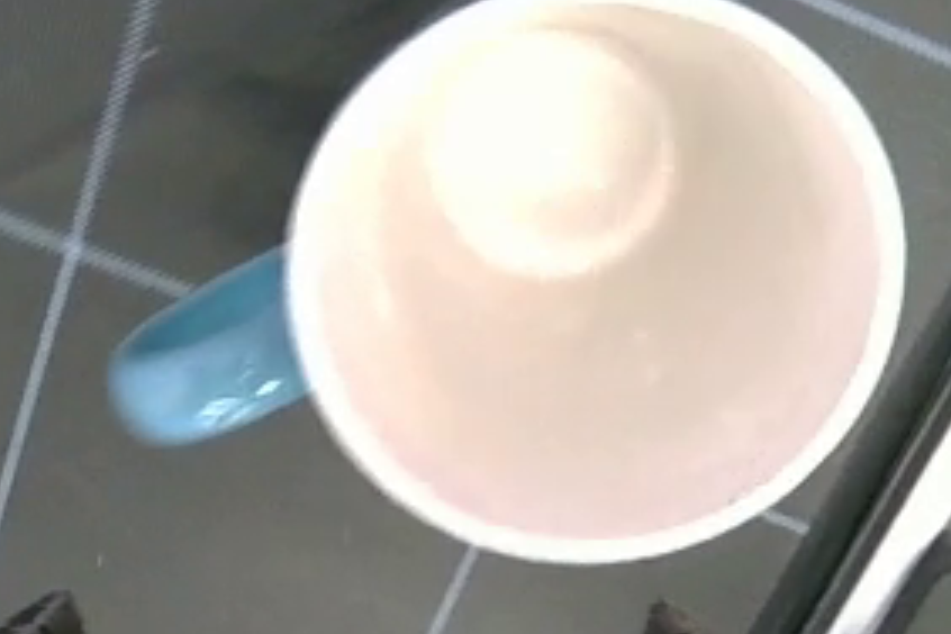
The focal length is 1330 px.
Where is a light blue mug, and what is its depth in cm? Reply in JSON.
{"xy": [585, 284], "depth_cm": 27.1}
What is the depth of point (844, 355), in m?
0.184
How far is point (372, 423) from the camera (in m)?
0.190
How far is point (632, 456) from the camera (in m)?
0.212
